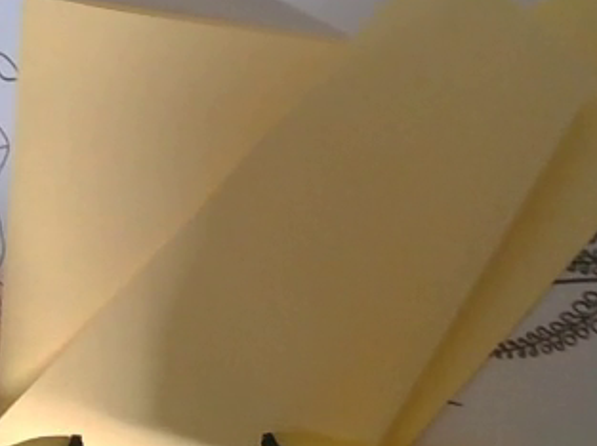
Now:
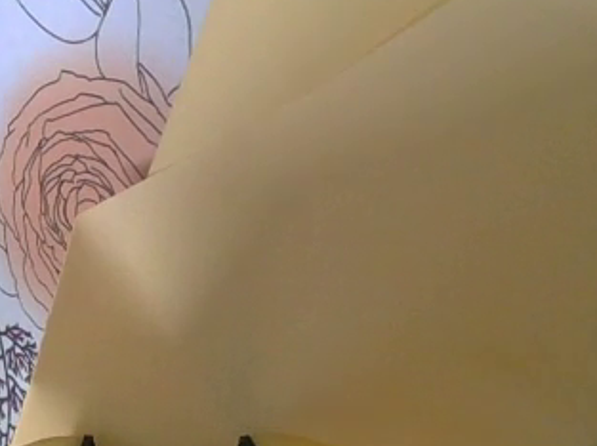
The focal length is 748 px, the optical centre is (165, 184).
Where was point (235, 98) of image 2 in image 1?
[31, 277]
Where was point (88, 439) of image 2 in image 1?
on the gripper
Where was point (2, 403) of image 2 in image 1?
out of view
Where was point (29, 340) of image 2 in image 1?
out of view
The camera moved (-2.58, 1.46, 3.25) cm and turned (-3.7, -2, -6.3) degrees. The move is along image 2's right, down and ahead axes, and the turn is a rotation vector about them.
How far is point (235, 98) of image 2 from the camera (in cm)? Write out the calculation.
Same point in image 1: (31, 277)
Lens distortion: small
With the camera's turn undone = (31, 277) rotated by (3.7, 2, 6.3) degrees = (52, 214)
Shift in x = 52 − 235 = -183 px
Pixels from centre = 52 − 165 = -113 px
Depth = (focal length × move right − pixels from centre × move ahead) ÷ shift = (748 × (-2.58) − (-113) × 3.25) ÷ (-183) = (-1929.84 − (-367.25)) ÷ (-183) = -1562.59 ÷ (-183) = 8.5 cm
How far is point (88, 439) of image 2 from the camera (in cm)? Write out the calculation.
Same point in image 1: it moves with the camera, so can't triangulate
Estimated depth ≈ 8.7 cm
